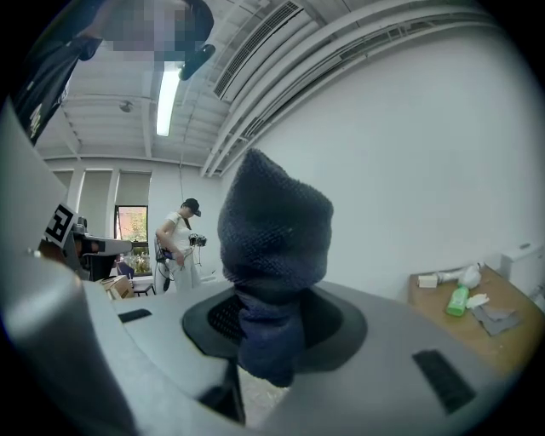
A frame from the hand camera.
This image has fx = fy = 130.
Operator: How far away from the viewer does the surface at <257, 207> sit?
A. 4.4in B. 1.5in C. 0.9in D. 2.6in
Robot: D. 2.6in
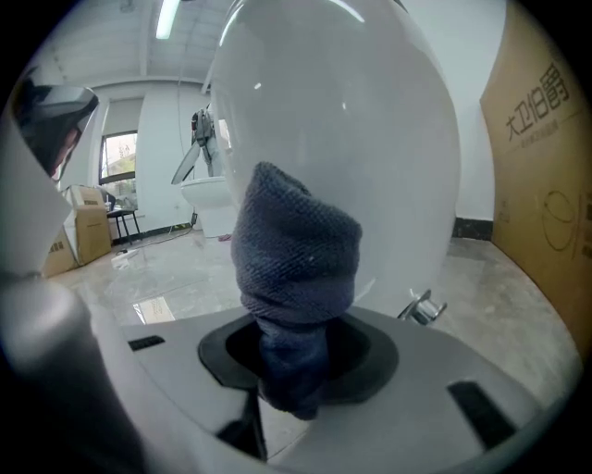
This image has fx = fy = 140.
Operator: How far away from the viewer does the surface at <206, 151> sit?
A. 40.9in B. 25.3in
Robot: A. 40.9in
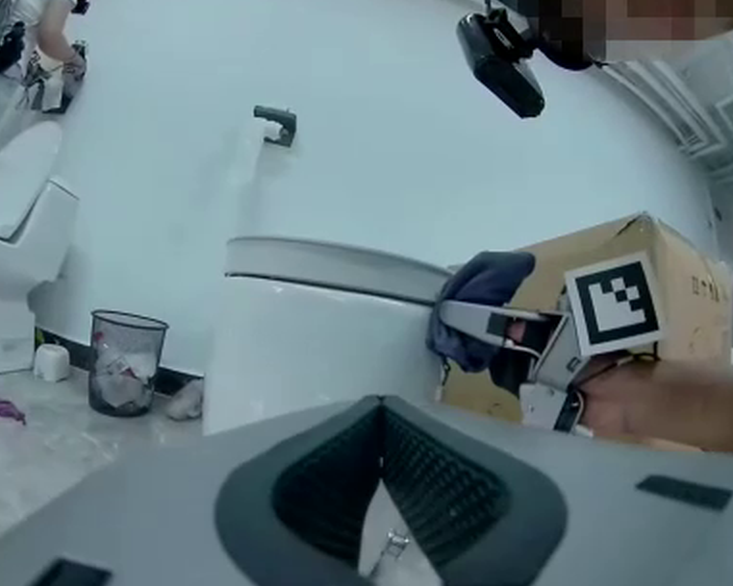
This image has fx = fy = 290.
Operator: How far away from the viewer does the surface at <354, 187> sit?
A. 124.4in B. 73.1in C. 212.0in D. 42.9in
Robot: D. 42.9in
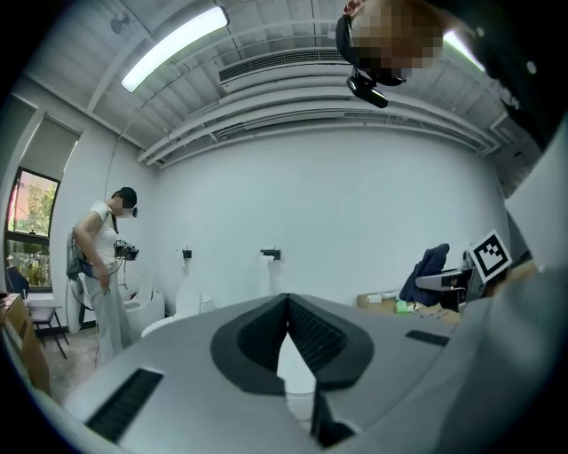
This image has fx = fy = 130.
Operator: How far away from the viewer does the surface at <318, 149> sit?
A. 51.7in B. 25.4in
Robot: A. 51.7in
